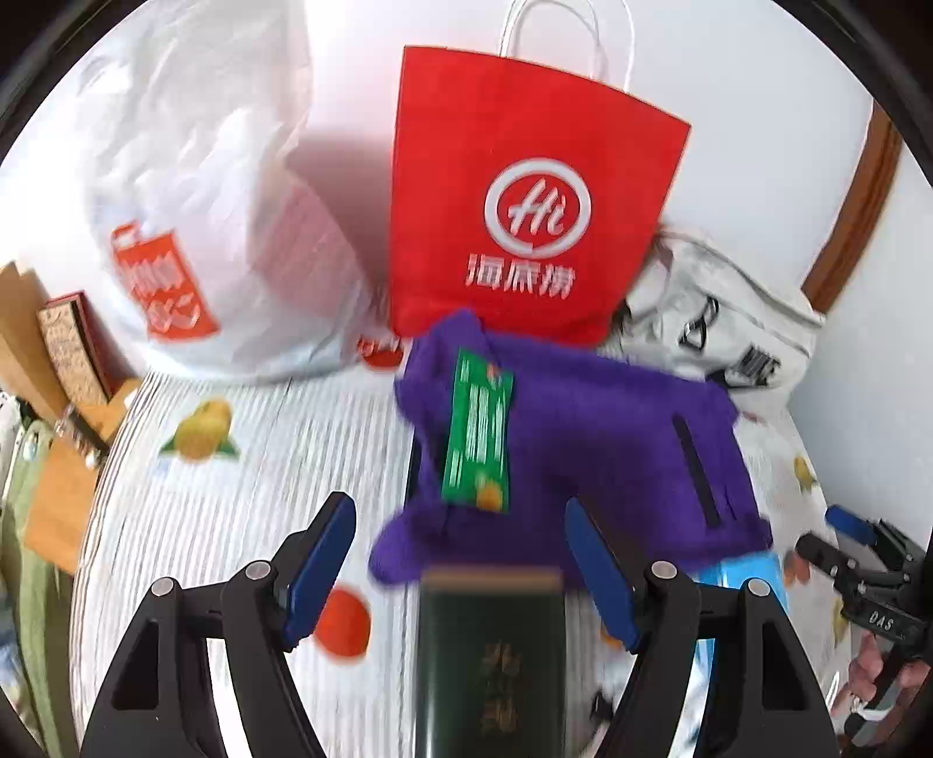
For the green sachet located at x=479, y=438, the width is five centimetres.
In camera coordinates, the purple towel located at x=583, y=442 has a depth of thirty-one centimetres.
The photo places the white plastic bag located at x=193, y=221 at a depth of fourteen centimetres.
